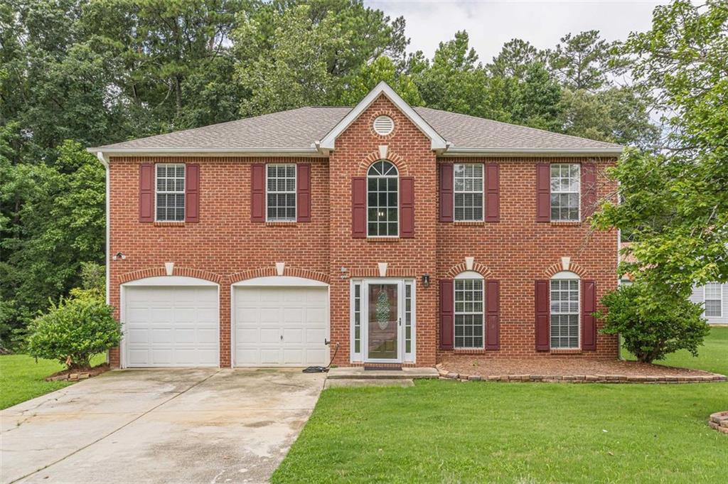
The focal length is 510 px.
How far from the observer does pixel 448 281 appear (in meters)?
13.4

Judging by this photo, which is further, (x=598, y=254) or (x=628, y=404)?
(x=598, y=254)

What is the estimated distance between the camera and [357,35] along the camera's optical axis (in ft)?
111

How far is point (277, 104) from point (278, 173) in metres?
13.9

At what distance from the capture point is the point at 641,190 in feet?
27.6

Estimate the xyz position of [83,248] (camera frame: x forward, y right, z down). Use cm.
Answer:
(2244, -1231, 28)

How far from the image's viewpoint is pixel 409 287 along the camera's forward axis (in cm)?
1269

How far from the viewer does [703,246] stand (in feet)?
24.0

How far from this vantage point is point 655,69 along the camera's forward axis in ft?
35.1

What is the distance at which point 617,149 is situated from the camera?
43.5ft

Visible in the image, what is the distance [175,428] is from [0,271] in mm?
21181

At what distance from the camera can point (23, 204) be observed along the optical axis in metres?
25.1

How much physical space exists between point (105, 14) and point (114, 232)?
23.1 meters

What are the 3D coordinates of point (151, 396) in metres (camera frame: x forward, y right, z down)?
(10.17, -4.22, 3.08)

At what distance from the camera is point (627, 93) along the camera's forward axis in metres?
11.6

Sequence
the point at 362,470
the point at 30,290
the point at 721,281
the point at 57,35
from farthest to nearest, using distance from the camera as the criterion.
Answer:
the point at 57,35
the point at 30,290
the point at 721,281
the point at 362,470

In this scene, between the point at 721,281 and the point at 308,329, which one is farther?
the point at 308,329

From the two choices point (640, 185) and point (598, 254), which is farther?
point (598, 254)

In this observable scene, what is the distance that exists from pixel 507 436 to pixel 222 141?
10391 millimetres

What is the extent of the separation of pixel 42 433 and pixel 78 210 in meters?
16.9

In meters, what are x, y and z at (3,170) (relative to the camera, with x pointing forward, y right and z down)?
(21.83, -15.40, -3.07)

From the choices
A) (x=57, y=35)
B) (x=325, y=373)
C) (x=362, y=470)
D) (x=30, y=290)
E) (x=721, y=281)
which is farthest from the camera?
(x=57, y=35)

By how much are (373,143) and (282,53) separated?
53.8 feet
